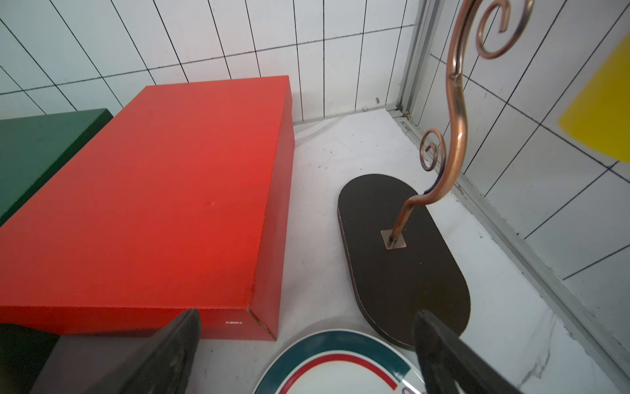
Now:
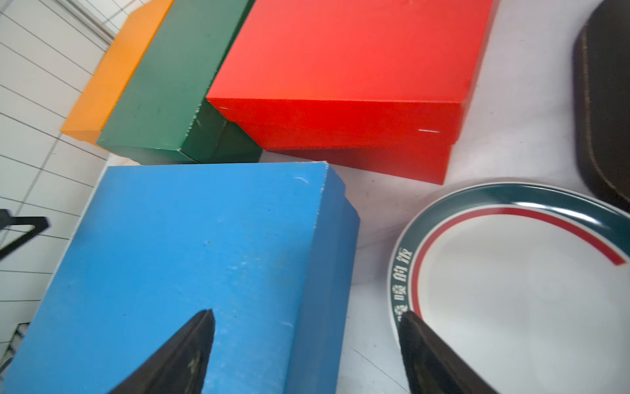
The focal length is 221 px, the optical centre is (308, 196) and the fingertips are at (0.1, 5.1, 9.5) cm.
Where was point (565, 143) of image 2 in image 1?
[348, 283]
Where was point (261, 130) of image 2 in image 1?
[52, 325]
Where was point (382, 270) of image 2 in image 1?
out of view
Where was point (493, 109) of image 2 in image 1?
[303, 259]
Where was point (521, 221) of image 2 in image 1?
[337, 365]
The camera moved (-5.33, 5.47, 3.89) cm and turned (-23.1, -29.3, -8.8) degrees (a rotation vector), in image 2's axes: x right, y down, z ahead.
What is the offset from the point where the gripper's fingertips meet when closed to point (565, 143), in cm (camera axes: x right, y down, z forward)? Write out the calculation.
Same point in image 1: (348, 283)
Lens distortion: small
With the camera's turn undone = (348, 283) rotated by (23.1, 29.3, 8.8) degrees = (470, 213)
Shift in x = 470 - 565 = -95 px
Pixels from centre = 470 - 308 = 162 px
Depth = (focal length * move right - pixels from centre * move ahead) / shift = (221 * (-5.33) - 162 * 3.89) / (-95) = (-1177.93 - 630.18) / (-95) = -1808.11 / (-95) = 19.0 cm
Right of the camera ≈ 22.3 cm
Down from the camera ≈ -4.3 cm
From the fingertips = (right, down, depth) - fingertips = (22.3, -4.3, 19.0) - (0.1, 5.1, 9.5) = (22.2, -9.4, 9.5) cm
Would closing now pinch that exact spot? no
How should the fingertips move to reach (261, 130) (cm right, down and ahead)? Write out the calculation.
Same point in image 1: (52, 325)
Lens distortion: small, but non-square pixels can throw off triangulation
Depth by eye ≈ 27.7 cm
Right of the camera ≈ -5.9 cm
Down from the camera ≈ -7.7 cm
From the fingertips = (right, down, depth) - fingertips = (-5.9, -7.7, 27.7) - (0.1, 5.1, 9.5) = (-6.0, -12.8, 18.2) cm
Would closing now pinch that exact spot? no
